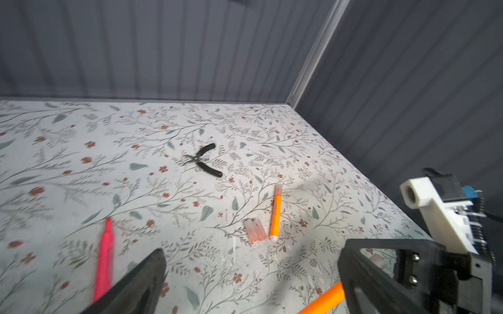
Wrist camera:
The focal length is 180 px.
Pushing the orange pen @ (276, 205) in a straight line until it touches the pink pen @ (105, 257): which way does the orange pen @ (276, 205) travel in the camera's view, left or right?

Left.

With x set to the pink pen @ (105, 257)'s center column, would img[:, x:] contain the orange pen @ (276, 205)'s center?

Yes.

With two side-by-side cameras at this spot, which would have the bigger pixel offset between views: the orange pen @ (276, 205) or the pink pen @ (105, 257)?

The pink pen.

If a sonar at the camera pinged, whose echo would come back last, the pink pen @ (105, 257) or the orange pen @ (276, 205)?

The orange pen.

